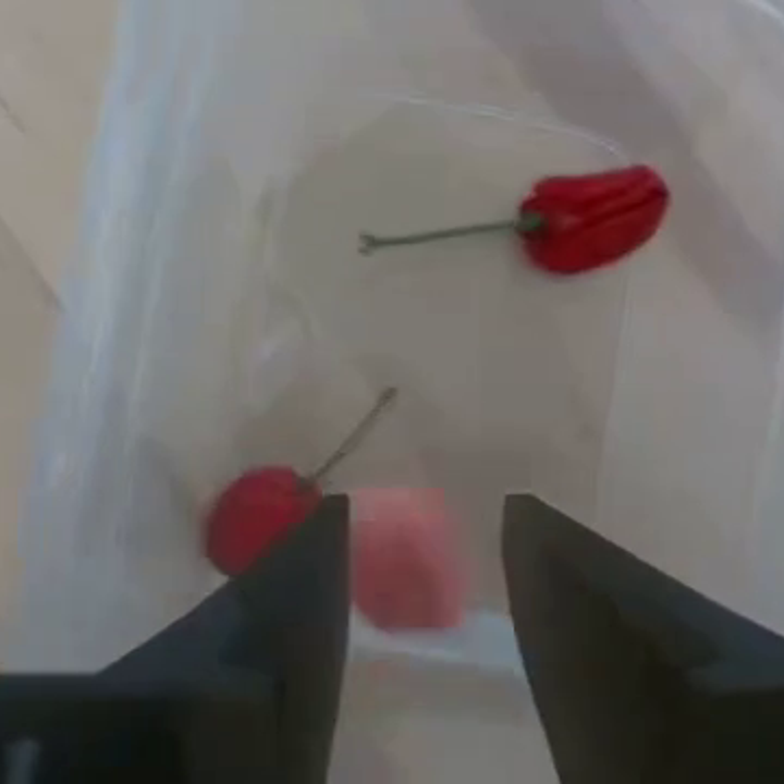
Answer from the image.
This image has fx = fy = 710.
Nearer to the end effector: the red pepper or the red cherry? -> The red cherry.
